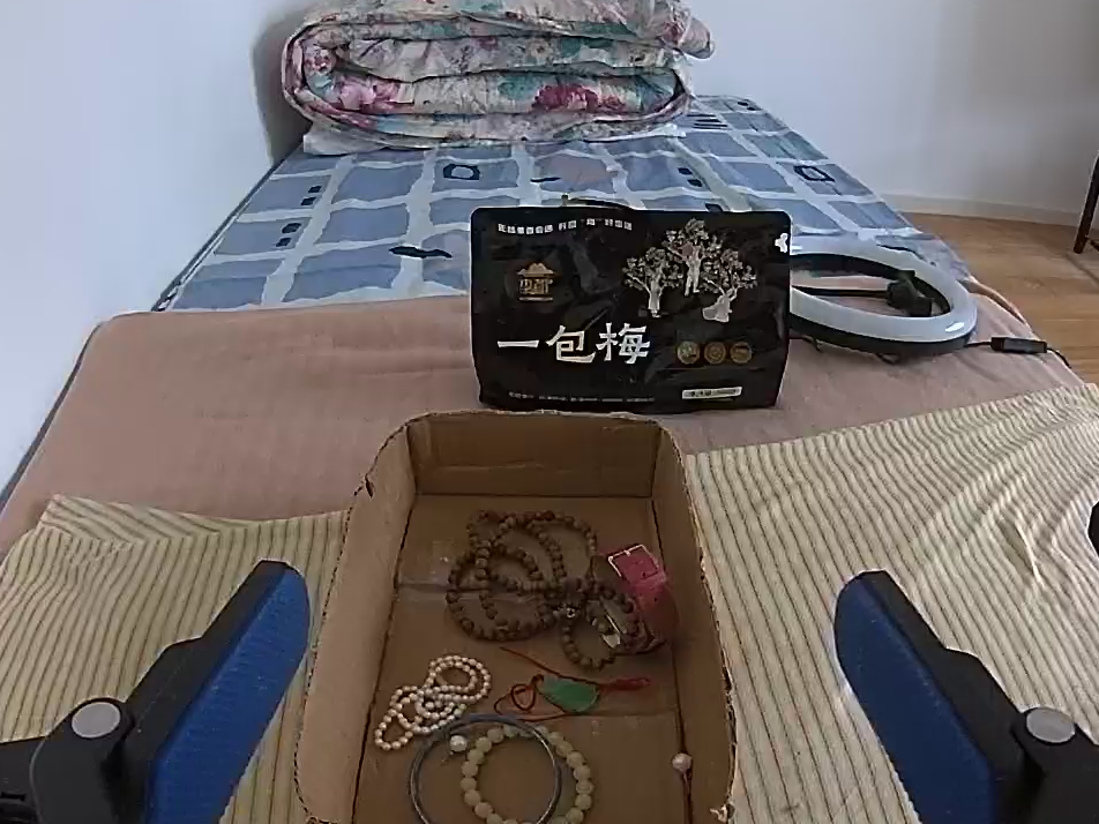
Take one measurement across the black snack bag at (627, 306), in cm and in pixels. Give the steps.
Real span ≈ 23.8 cm
Opposite edges: (470, 304), (790, 310)
Apparent span = √((790 - 470)² + (310 - 304)²) = 320 px
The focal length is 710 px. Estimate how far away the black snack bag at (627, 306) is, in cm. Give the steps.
Depth = focal length · real span / apparent span = 710 · 23.8 / 320 = 52.8 cm
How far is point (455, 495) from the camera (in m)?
0.46
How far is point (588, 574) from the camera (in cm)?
39.8
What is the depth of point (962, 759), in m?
0.06
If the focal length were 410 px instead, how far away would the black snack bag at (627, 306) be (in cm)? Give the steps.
Depth = focal length · real span / apparent span = 410 · 23.8 / 320 = 30.5 cm
